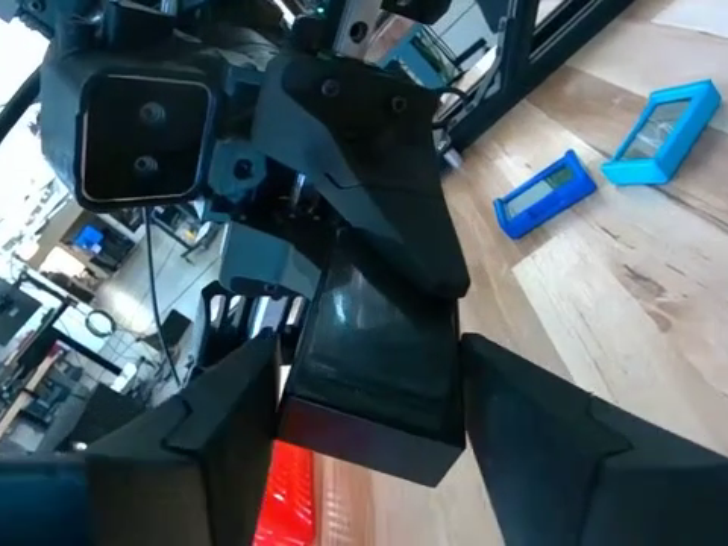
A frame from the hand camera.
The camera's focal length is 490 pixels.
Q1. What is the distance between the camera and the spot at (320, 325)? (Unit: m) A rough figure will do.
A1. roughly 0.10 metres

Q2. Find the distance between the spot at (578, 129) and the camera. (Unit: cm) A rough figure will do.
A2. roughly 38 centimetres

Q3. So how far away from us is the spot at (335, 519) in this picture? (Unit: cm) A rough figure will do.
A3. roughly 30 centimetres

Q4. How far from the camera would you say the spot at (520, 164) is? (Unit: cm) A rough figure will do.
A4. roughly 40 centimetres

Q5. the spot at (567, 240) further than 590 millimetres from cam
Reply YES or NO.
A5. NO

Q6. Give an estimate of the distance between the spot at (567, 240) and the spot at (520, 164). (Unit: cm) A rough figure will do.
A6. roughly 12 centimetres

